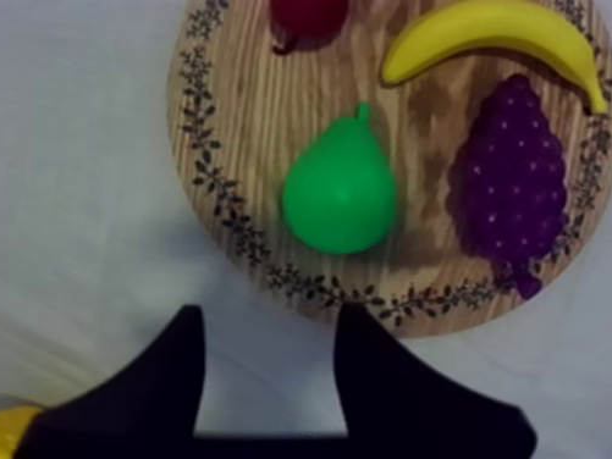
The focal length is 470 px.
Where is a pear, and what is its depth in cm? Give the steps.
Pixel: (340, 195)
Edge pixels: (315, 140), (360, 251)
Apparent size = √((360 - 315)² + (251 - 140)²) = 120 px
Real size ≈ 7.1 cm
Depth = focal length · real size / apparent size = 470 · 7.1 / 120 = 27.8 cm
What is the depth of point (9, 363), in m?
0.407
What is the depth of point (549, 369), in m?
0.310
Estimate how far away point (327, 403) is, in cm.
34.8
